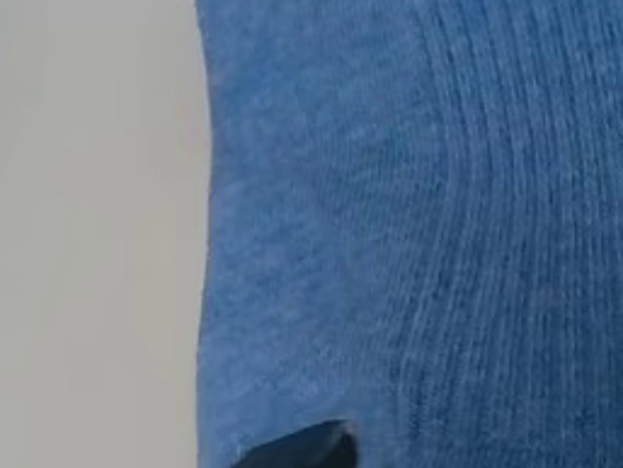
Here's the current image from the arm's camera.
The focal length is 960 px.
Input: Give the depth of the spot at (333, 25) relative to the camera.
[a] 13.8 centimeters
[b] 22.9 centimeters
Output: [a] 13.8 centimeters
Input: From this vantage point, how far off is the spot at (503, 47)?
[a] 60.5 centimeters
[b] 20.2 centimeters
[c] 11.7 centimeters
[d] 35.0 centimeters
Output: [c] 11.7 centimeters
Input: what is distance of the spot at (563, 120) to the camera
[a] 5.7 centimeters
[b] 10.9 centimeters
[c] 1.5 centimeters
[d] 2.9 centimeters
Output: [b] 10.9 centimeters
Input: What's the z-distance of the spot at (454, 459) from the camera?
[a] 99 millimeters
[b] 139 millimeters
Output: [a] 99 millimeters
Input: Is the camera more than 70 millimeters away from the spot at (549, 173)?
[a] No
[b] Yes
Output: [b] Yes
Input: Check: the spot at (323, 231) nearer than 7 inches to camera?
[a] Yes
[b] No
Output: [a] Yes
